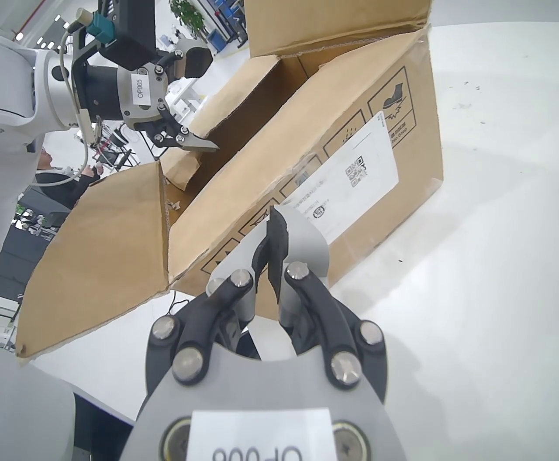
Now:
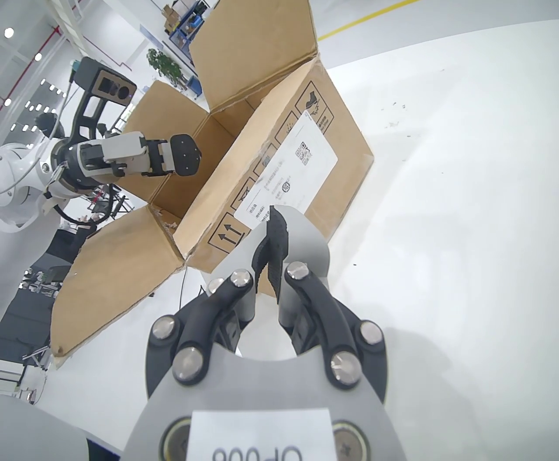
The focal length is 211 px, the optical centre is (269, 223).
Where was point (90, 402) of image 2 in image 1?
[80, 346]
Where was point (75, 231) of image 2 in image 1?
[78, 178]
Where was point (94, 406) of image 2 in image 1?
[84, 350]
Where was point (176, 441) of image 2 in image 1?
on the gripper
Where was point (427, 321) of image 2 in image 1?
[482, 340]
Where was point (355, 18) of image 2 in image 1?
out of view
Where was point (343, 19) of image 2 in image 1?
out of view
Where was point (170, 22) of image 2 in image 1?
out of view
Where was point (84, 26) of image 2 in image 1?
out of view
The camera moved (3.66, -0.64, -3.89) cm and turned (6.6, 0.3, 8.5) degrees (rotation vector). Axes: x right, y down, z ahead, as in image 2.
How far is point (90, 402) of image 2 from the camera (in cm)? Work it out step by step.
In image 1: (80, 346)
Lens distortion: too large to triangulate
Estimated depth ~ 176.5 cm
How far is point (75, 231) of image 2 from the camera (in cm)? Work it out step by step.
In image 1: (78, 178)
Lens distortion: too large to triangulate
Estimated depth ~ 173.2 cm
